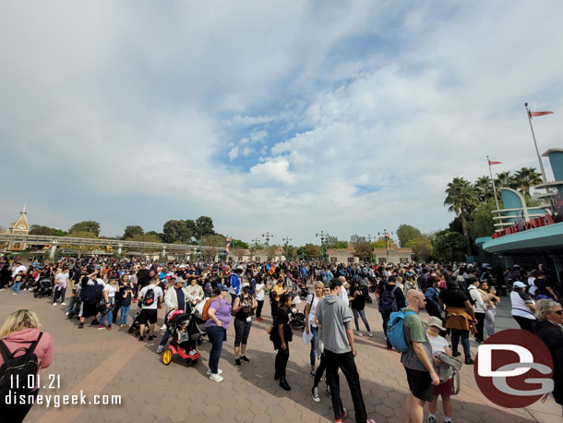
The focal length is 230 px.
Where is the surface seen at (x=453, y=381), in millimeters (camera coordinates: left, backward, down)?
(-2333, -3109, 2308)

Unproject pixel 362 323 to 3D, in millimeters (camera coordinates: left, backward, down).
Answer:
(-2957, -8398, 4105)

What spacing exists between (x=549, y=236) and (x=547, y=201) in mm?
11929

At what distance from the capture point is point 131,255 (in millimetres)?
53250

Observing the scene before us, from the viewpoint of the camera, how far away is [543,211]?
2066cm

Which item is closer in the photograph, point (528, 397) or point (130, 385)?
point (528, 397)

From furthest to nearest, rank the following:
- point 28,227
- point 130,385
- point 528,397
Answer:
point 28,227
point 130,385
point 528,397

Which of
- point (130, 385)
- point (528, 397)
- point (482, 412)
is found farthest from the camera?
point (130, 385)

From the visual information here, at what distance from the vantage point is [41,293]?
41.7 ft

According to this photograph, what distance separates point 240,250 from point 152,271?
189ft

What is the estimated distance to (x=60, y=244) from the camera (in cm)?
3828

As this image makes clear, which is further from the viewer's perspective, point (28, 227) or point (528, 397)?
point (28, 227)

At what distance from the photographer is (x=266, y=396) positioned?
154 inches

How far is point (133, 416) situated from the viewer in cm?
341

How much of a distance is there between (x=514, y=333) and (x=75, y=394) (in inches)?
261

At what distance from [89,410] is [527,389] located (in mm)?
6018

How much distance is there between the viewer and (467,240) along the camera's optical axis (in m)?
31.7

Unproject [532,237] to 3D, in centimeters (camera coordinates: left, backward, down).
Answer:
(-1181, -1081, 124)

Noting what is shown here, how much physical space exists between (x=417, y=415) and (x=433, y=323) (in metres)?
1.07

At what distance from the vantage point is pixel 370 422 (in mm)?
3150

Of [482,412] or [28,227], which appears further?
[28,227]

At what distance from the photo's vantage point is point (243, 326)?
5.06m

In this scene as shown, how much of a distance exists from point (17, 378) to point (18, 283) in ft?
58.5
